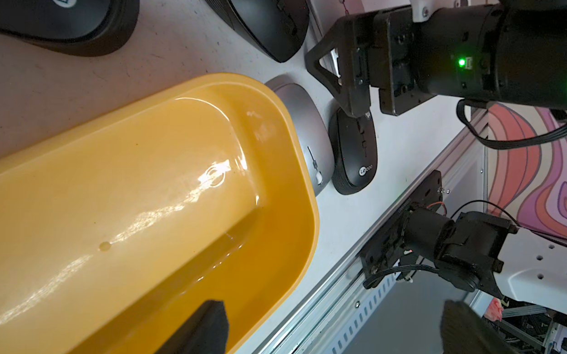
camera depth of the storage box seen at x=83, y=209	20.6 centimetres
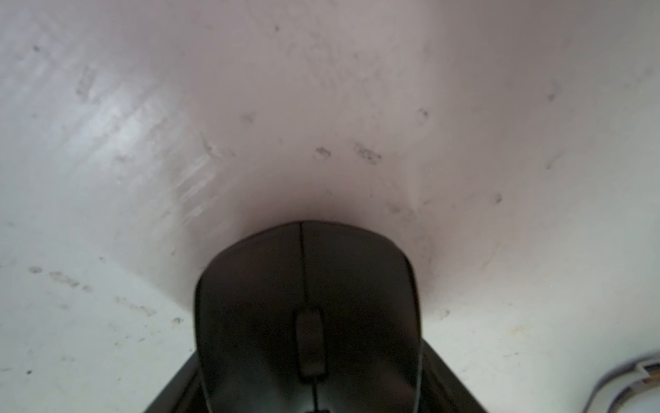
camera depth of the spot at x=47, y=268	7.4 centimetres
